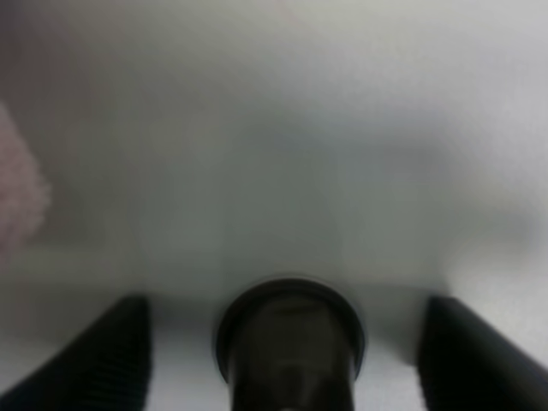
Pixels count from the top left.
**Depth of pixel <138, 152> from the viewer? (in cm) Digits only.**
11.4

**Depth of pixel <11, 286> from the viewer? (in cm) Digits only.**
11.9

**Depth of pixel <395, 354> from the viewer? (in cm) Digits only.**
9.5

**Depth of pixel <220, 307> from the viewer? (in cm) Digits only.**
12.0

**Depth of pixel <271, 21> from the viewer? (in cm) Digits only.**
10.9

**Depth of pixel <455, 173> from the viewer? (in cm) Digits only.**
11.6

